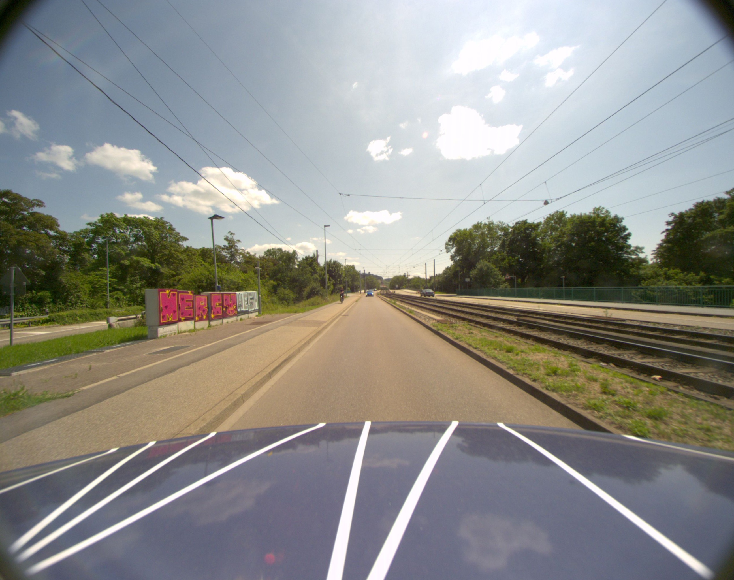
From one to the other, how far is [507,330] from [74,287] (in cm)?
3645

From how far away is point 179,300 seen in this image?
8.61 metres

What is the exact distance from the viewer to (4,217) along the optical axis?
63.1ft

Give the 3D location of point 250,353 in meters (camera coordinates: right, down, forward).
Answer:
(-2.92, 1.50, 6.39)

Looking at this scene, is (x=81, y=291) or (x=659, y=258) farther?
(x=659, y=258)

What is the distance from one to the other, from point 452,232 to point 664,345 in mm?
62216

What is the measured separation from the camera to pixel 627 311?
1718 centimetres

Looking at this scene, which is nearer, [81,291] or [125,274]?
[81,291]

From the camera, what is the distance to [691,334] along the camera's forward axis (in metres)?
7.46

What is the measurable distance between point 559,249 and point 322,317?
53.6 metres

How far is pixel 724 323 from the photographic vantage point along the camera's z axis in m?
11.0

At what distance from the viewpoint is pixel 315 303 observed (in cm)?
2414

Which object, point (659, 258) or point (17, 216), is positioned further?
point (659, 258)

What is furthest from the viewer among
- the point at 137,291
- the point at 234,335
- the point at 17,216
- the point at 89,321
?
the point at 137,291

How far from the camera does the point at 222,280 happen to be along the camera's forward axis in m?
15.5

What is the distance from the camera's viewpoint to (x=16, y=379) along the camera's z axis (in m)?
4.59

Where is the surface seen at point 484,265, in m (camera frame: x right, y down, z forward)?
(22.20, -5.27, 49.41)

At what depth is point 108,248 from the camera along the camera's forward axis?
91.2 feet

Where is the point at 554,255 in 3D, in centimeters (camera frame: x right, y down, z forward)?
(3641, -741, 5039)

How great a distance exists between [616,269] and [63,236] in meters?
68.5

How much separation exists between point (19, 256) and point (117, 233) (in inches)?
565

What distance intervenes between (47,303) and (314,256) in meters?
44.3

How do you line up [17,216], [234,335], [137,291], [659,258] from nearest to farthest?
[234,335], [17,216], [137,291], [659,258]
